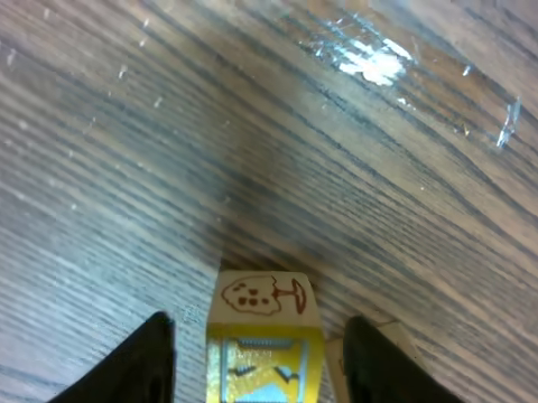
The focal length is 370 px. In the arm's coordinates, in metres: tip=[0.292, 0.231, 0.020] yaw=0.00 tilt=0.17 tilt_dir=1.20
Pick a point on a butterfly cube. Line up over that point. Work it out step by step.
Butterfly cube: pixel (265, 335)
Spot straight below the gripper: (267, 333)
Error right in the image ~ -0.001 m
Error up in the image ~ 0.000 m
Image right, in the arm's axes = (cos(yaw), sin(yaw)) = (cos(0.00), sin(0.00)) = (1.000, 0.000)
Image up, in the arm's axes = (-sin(yaw), cos(yaw)) = (0.000, 1.000)
Move = error right * image right + error up * image up = -0.001 * (1.000, 0.000) + 0.000 * (0.000, 1.000) = (-0.001, 0.000) m
Goal = tip + move = (0.292, 0.231) + (-0.001, 0.000) = (0.291, 0.231) m
Length of the move = sqrt((-0.001)**2 + 0.000**2) = 0.001 m
Lined up already (within 0.02 m)? 0.001 < 0.02, so yes
